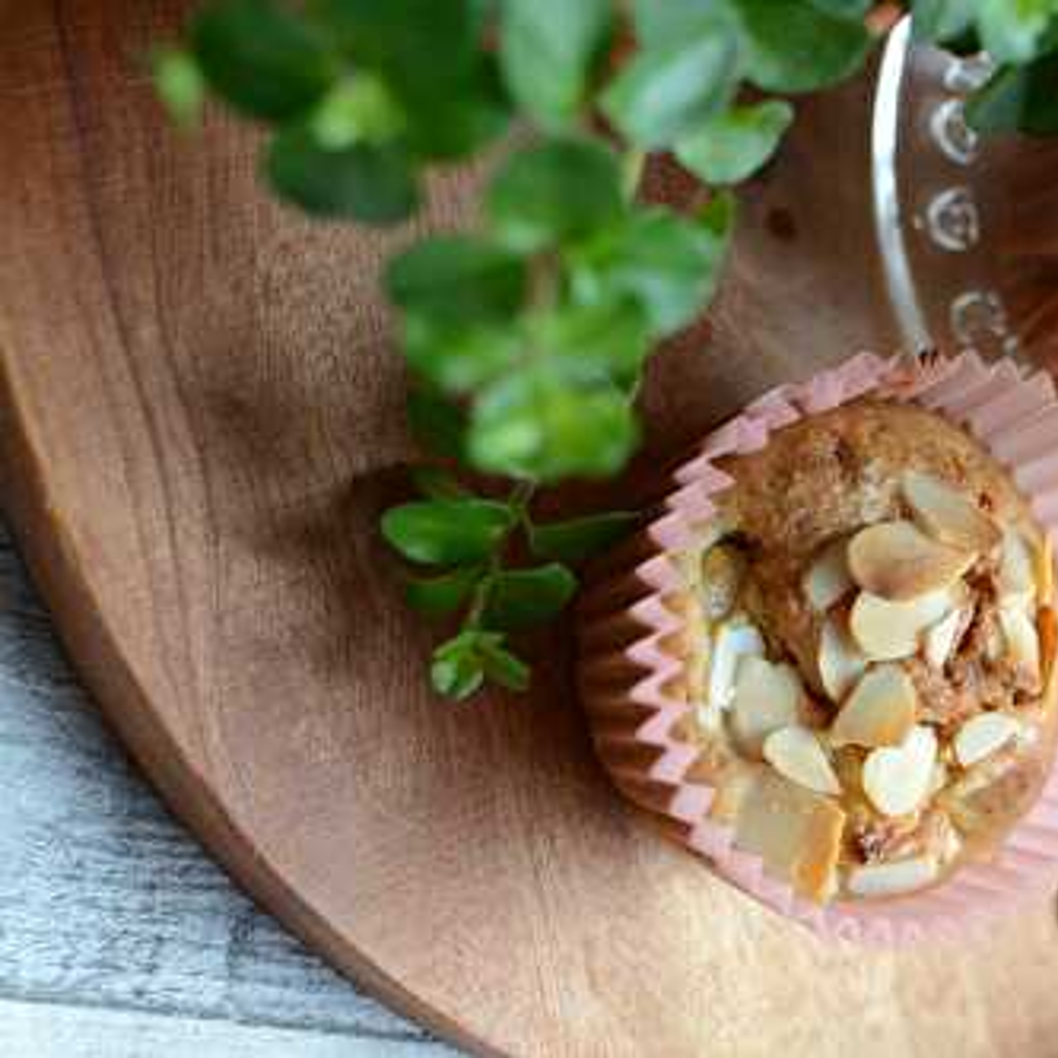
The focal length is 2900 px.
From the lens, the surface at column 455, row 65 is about 24.4 cm away.
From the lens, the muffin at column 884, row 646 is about 33.0 cm away.
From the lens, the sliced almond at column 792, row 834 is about 33.2 cm away.
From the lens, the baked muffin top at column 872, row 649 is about 32.9 cm away.
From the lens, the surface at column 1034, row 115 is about 32.3 cm away.
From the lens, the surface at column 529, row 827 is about 34.1 cm away.
